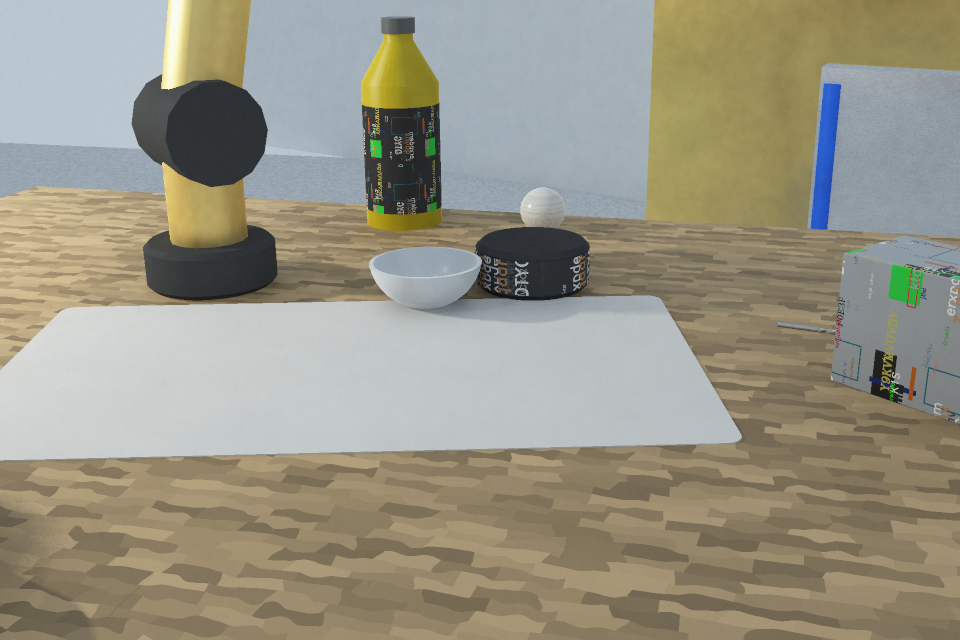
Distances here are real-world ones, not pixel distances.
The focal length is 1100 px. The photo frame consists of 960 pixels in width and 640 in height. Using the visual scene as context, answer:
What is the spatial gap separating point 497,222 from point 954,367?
504mm

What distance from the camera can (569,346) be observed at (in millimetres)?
705

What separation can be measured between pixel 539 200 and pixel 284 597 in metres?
0.570

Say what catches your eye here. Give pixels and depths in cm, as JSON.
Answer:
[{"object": "bowl", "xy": [425, 266], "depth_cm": 82.1}, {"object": "can", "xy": [533, 263], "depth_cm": 78.0}]

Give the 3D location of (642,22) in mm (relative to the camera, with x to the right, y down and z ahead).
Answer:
(644, -1179, 4348)

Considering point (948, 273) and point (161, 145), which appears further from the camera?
point (161, 145)

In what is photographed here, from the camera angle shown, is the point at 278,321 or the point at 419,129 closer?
the point at 278,321

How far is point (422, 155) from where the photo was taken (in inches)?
38.25

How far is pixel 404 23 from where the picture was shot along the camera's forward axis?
3.112 feet

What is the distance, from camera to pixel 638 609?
431 millimetres

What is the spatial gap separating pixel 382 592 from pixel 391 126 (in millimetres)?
585

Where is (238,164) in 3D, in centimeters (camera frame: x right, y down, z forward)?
(-17.4, -11.2, 79.1)

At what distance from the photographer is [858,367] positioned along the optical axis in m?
0.630

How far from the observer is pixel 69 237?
0.980m

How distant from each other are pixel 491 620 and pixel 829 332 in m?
0.387

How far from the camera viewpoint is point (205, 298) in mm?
804

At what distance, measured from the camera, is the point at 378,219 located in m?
0.992

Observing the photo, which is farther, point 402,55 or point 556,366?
point 402,55
